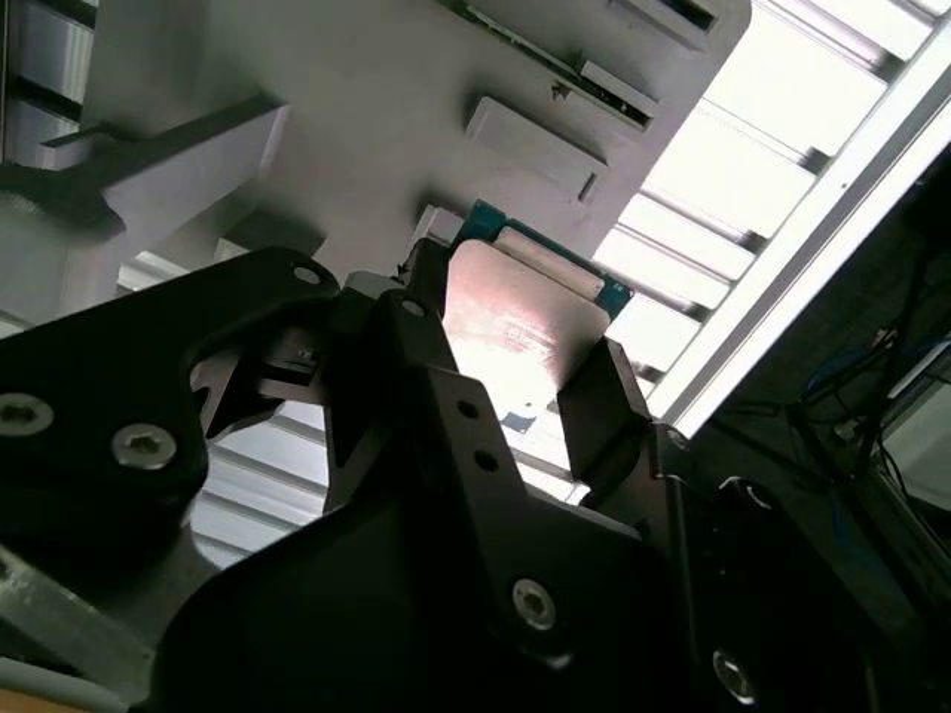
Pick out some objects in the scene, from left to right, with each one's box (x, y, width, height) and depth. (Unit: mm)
1. black cable: [724, 400, 62, 17]; 1274 mm
2. black cable: [854, 244, 78, 233]; 1013 mm

